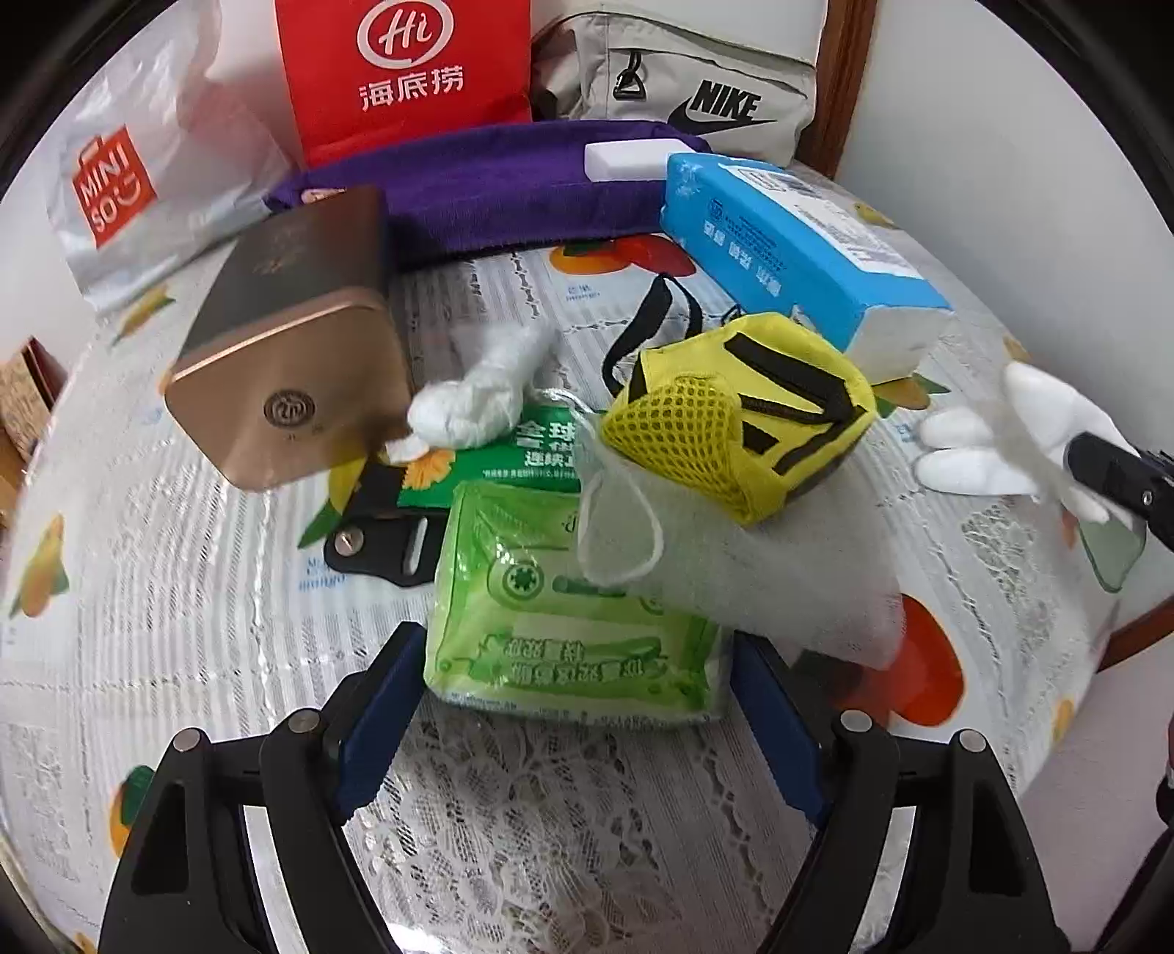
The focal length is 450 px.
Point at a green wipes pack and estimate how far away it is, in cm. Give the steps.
Position in the image: (565, 624)
Opposite edges: (436, 588), (706, 619)
Apparent size = √((706 − 436)² + (619 − 588)²) = 272 px
Physical size ≈ 6.3 cm
Depth = focal length × physical size / apparent size = 450 × 6.3 / 272 = 10.4 cm
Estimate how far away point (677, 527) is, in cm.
10.0
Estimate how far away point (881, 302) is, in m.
0.132
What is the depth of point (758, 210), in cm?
16.1
